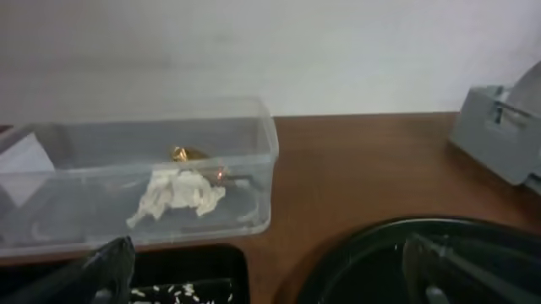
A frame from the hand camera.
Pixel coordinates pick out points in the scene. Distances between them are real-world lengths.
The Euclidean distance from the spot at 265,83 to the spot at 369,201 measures 34 centimeters.
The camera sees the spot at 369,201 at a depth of 38 centimeters.
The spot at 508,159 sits 42 centimeters from the camera.
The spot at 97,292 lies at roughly 8 centimeters from the camera.
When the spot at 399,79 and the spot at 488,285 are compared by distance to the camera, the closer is the spot at 488,285.
